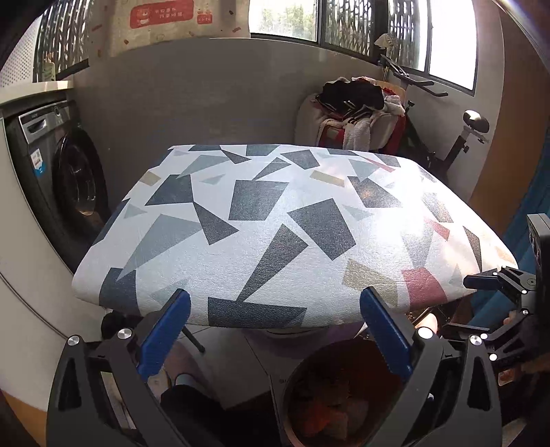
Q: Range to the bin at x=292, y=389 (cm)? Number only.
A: 27.7
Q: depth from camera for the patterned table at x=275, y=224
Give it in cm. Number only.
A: 35.5
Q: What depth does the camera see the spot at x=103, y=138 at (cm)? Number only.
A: 80.5
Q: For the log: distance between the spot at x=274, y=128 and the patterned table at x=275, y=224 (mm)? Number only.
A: 1171
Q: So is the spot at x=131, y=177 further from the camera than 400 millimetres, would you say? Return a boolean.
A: true
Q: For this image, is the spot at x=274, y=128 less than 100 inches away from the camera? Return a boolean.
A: true
